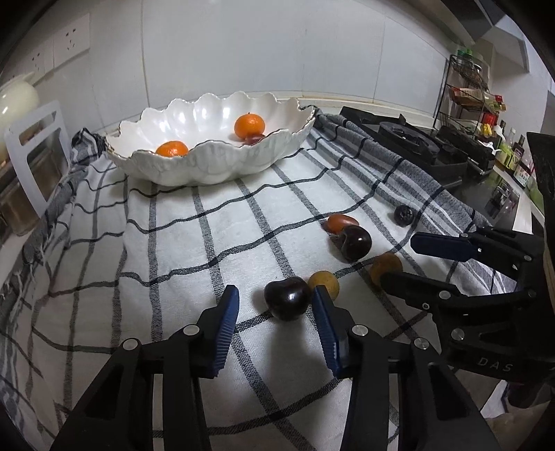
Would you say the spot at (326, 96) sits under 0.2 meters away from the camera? No
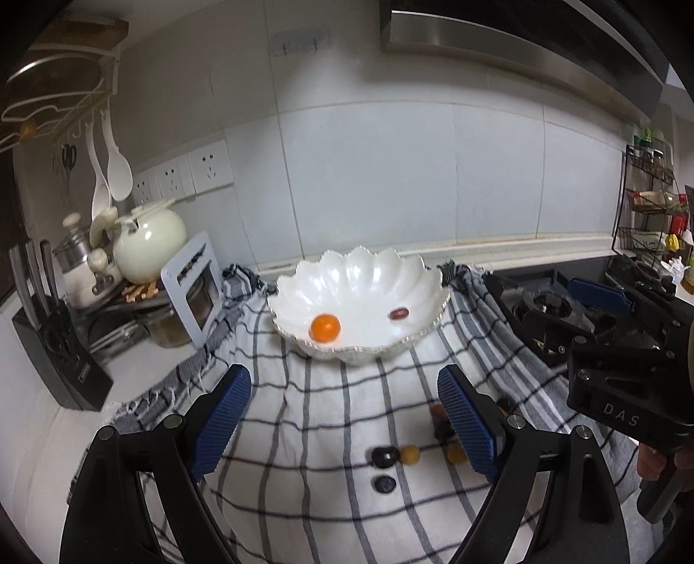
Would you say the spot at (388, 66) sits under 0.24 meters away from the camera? No
